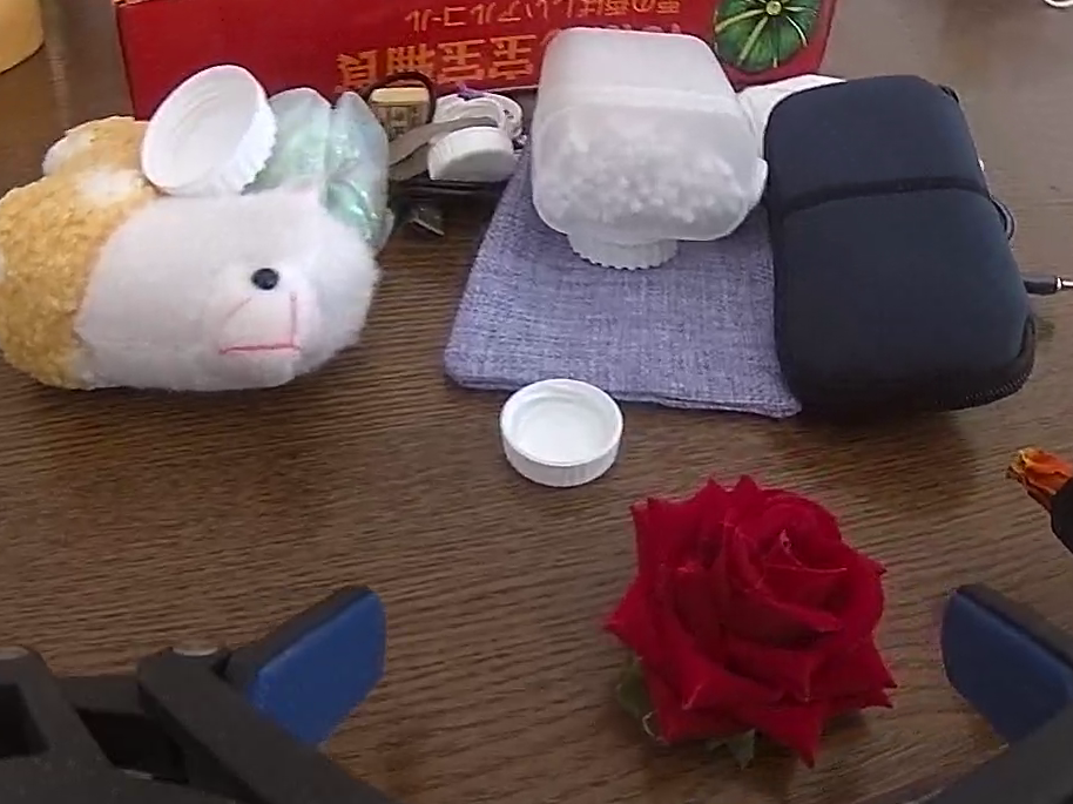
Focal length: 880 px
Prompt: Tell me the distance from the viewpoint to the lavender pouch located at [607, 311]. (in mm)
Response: about 260 mm

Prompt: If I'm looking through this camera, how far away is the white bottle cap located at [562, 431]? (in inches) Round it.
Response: about 8 in

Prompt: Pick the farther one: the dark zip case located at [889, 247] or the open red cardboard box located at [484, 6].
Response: the open red cardboard box

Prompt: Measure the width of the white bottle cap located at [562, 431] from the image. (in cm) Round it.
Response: about 3 cm

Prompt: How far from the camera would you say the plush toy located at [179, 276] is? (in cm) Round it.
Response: about 19 cm

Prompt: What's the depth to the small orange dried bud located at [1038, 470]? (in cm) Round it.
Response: about 19 cm

